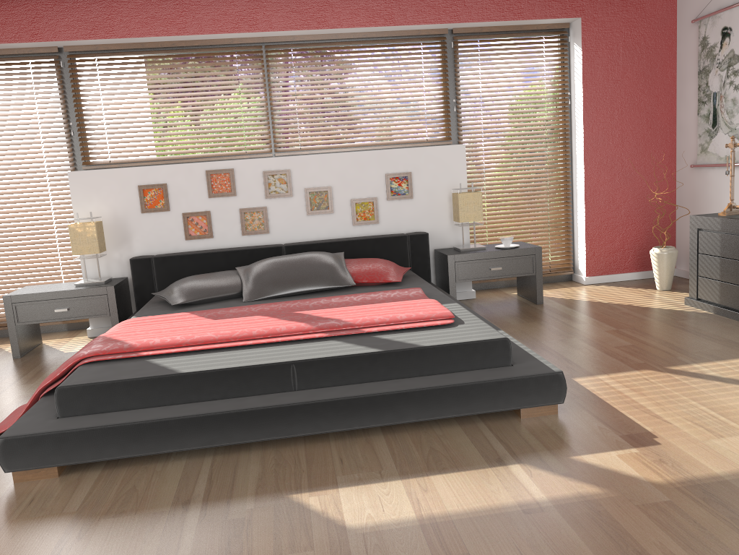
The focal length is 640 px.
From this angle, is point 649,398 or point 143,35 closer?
point 649,398

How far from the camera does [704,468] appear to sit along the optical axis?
211 centimetres

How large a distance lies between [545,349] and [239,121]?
2855 millimetres

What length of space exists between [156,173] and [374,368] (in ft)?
8.99

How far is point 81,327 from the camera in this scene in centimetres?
499

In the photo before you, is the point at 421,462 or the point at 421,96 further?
the point at 421,96

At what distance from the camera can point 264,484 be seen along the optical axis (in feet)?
7.30

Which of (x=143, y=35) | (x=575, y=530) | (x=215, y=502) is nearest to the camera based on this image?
(x=575, y=530)

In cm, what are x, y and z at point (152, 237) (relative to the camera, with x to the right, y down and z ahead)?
(-158, -29, 466)

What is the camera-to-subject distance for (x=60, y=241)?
15.9ft

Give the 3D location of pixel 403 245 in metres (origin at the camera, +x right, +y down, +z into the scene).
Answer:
(0.25, -0.24, 4.74)

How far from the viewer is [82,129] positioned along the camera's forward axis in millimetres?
4751

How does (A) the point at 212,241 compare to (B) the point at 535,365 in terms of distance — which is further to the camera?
(A) the point at 212,241

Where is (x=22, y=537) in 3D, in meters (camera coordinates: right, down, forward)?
(-1.08, 0.81, 2.00)

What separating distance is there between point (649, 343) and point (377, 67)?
9.57ft

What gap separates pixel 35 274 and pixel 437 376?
361 centimetres

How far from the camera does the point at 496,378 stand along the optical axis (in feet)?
8.46

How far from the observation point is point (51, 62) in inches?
183

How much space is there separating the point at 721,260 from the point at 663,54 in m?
2.01

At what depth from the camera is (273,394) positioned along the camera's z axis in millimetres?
2577

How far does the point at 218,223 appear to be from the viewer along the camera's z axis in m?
4.71

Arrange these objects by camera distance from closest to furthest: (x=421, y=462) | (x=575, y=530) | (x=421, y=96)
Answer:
(x=575, y=530), (x=421, y=462), (x=421, y=96)

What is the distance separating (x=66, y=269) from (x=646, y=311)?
4.20 meters
